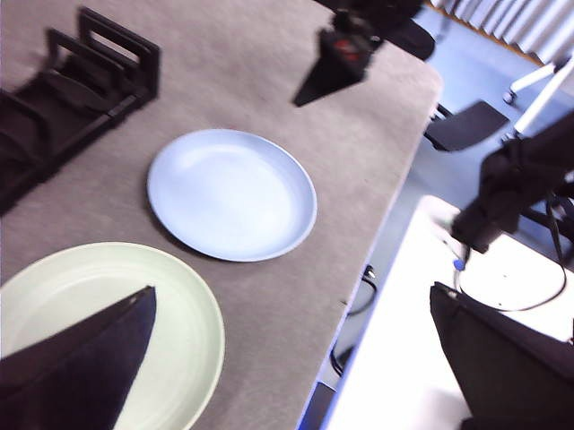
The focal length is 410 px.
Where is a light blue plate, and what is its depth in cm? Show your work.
Position in the image: (230, 193)
Opposite edges: (150, 168), (314, 222)
Span in pixels = sqrt((314 - 150)^2 + (222 - 168)^2) = 173 px
Actual span ≈ 20.4 cm
Depth = focal length * actual span / span in pixels = 410 * 20.4 / 173 = 48.3 cm
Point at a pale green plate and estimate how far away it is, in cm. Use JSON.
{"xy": [70, 284], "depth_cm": 38.3}
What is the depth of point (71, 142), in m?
0.460
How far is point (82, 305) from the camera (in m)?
0.379
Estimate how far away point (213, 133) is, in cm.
53.7
